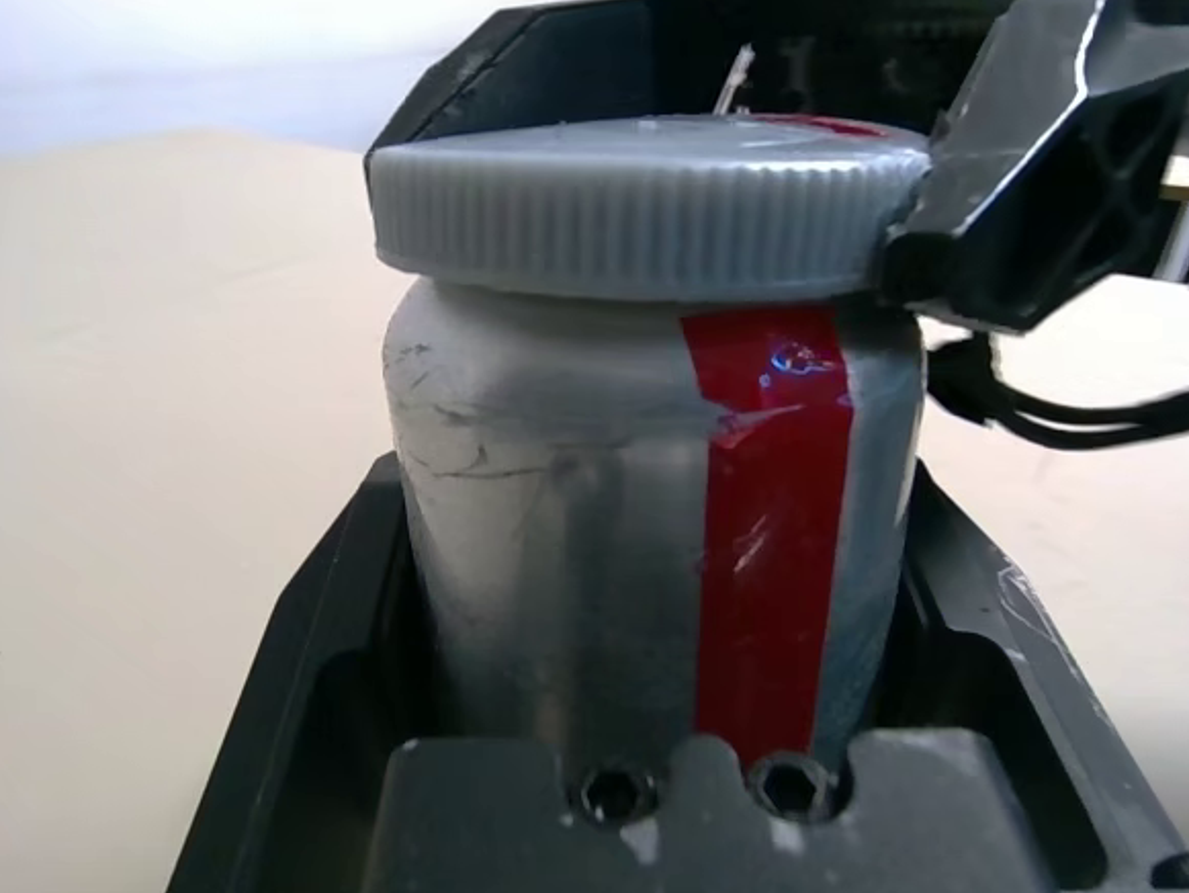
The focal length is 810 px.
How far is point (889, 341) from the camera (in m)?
0.07
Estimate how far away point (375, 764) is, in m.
0.09
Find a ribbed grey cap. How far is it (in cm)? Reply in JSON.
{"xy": [684, 209], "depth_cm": 6.2}
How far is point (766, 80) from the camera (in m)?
0.14
